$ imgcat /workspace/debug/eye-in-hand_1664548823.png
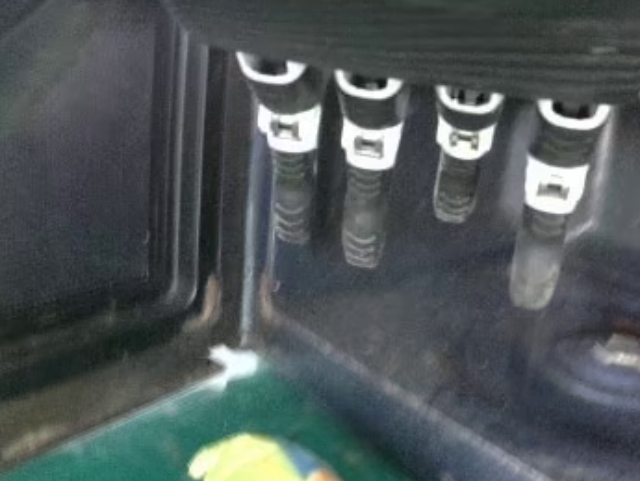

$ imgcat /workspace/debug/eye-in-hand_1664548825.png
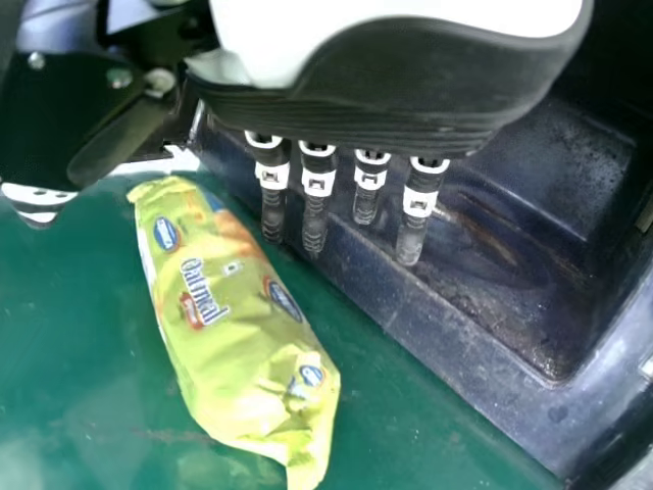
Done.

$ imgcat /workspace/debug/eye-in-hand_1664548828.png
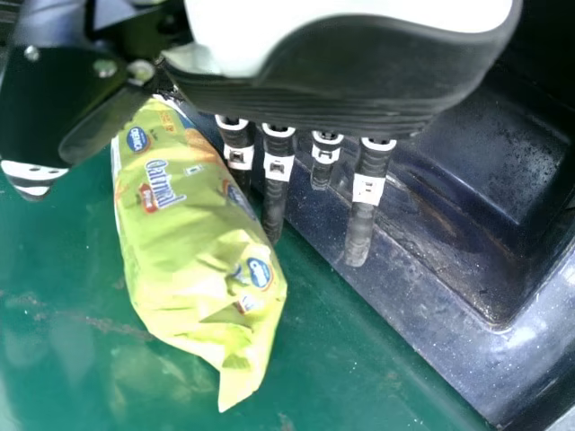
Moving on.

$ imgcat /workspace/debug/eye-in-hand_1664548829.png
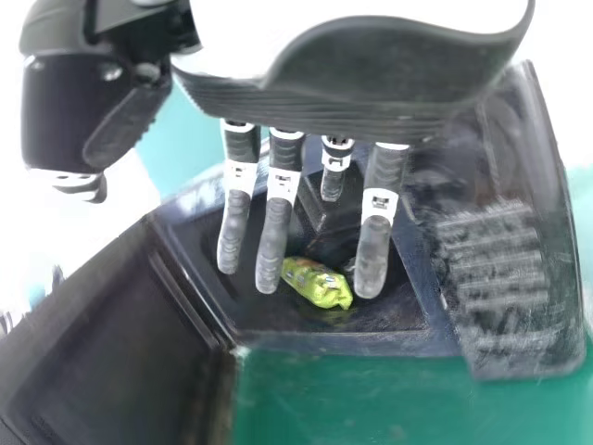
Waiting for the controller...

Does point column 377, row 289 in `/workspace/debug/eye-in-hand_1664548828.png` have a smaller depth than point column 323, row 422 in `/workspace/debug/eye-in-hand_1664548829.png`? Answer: Yes
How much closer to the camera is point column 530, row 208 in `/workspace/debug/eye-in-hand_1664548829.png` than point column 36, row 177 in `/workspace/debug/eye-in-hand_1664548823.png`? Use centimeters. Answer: 11.8cm
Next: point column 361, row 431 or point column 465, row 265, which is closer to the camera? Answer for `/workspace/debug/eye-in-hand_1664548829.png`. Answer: Point column 465, row 265
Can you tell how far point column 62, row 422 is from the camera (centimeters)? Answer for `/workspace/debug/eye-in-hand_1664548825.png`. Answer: 9.2cm
